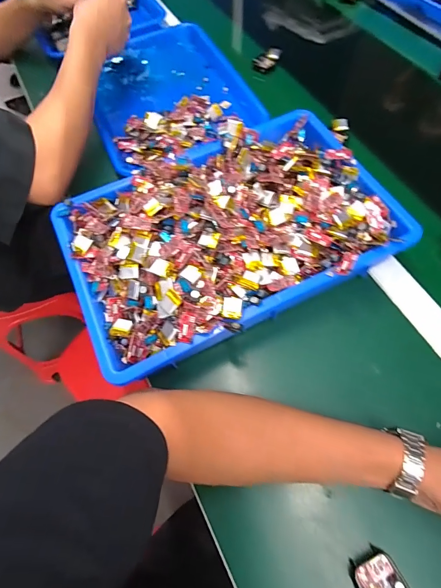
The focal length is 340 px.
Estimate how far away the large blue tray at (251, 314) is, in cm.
41.0
